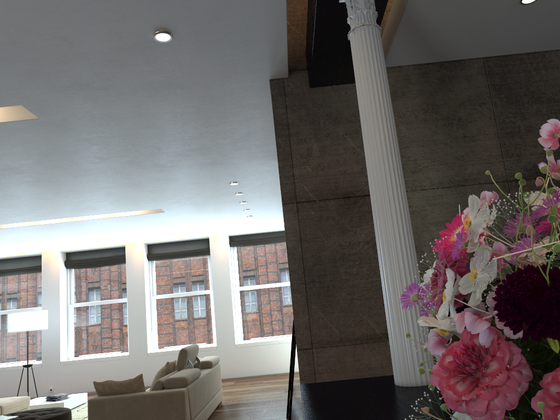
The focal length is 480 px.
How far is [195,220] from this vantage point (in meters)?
8.66

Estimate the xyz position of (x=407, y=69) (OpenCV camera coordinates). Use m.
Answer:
(0.96, -1.05, 3.64)

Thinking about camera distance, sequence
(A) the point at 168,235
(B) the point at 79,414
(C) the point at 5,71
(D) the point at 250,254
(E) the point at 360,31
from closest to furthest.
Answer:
(E) the point at 360,31 → (C) the point at 5,71 → (B) the point at 79,414 → (A) the point at 168,235 → (D) the point at 250,254

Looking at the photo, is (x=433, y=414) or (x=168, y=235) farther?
(x=168, y=235)

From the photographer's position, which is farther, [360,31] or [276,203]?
[276,203]

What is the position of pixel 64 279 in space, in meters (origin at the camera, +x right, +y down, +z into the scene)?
(-4.75, 1.52, 10.68)

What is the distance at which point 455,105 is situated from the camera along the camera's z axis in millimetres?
3568

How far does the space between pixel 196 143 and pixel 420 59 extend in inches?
90.8

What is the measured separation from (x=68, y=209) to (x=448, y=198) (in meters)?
5.51

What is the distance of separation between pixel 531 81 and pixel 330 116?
1.52m

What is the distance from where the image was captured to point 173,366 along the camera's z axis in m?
6.00

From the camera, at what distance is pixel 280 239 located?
10.7 m

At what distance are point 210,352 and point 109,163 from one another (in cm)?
602

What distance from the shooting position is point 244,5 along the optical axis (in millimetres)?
2739

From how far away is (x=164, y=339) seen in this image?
34.4 feet

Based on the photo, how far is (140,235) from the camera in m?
9.69

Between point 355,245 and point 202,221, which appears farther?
point 202,221

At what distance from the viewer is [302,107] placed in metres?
3.60

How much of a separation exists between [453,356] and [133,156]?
489cm

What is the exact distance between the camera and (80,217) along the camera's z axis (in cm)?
780

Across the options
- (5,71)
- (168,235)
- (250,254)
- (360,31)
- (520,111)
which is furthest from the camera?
(250,254)

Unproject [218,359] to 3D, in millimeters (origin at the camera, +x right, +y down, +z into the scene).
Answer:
(-926, 2250, 7296)

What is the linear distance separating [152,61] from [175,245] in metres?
7.95
